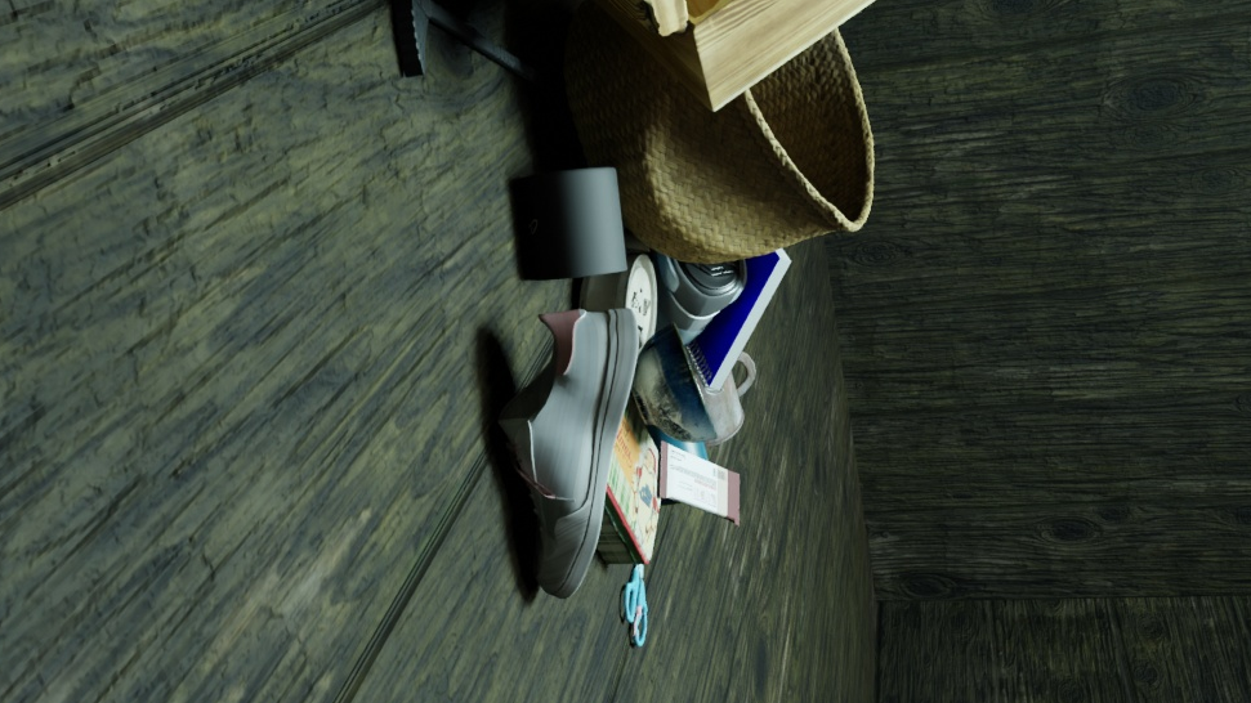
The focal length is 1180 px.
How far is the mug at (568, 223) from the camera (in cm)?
100.9
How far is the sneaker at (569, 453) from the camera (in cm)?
90.5
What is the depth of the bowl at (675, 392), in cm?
108.6
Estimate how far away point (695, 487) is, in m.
1.19
